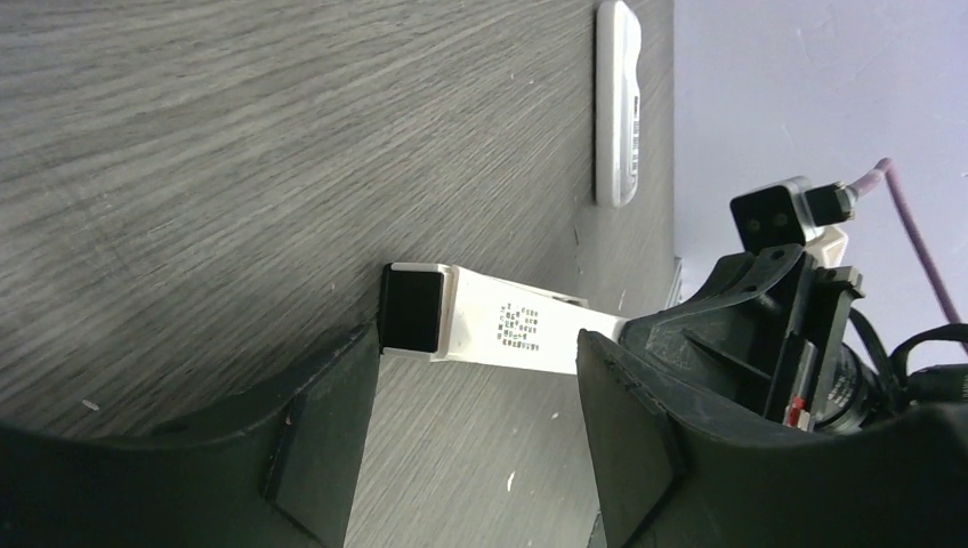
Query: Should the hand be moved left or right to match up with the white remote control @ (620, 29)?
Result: right
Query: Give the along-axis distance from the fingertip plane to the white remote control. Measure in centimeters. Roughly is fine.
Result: 24
